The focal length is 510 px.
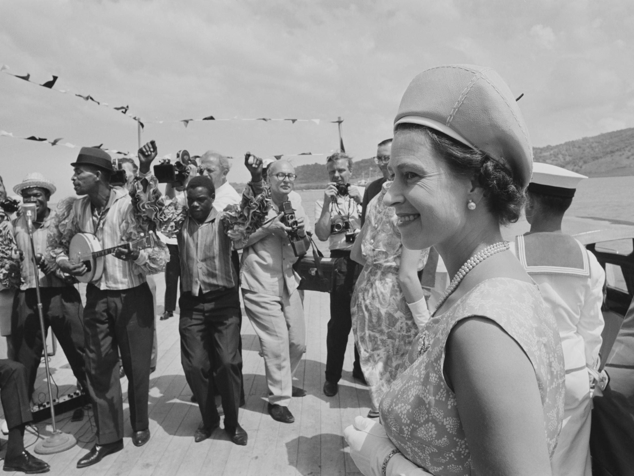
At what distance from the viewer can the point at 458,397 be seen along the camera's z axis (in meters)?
0.91

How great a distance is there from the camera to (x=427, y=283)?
3682 millimetres

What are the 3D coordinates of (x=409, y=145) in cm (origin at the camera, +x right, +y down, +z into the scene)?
(20, -20, 109)

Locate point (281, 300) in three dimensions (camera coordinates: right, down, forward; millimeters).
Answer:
(-308, 547, 4446)

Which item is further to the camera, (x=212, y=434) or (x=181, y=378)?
(x=181, y=378)

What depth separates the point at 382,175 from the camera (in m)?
4.47

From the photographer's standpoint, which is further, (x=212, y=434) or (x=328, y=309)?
(x=328, y=309)

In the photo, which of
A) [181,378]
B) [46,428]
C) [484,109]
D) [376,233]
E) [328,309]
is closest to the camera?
[484,109]

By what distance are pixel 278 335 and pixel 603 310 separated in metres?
2.74

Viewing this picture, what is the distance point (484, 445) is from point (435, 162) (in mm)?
554

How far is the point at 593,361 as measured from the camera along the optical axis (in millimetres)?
2508

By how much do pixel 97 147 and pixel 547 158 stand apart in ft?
272

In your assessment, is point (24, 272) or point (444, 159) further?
point (24, 272)

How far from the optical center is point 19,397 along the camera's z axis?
3.67m

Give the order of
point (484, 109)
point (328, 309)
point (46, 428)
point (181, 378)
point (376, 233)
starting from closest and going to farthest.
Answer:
point (484, 109)
point (376, 233)
point (46, 428)
point (181, 378)
point (328, 309)

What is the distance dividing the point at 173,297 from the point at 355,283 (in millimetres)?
3303

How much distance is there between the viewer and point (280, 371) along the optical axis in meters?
4.28

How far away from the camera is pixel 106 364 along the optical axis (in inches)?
151

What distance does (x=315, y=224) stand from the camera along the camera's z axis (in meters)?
4.87

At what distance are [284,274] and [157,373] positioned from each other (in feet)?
6.58

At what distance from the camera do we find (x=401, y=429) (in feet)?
3.56

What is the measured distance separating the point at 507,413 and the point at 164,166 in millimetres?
3412

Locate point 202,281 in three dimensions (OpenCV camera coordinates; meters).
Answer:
(-0.90, 0.34, 4.01)
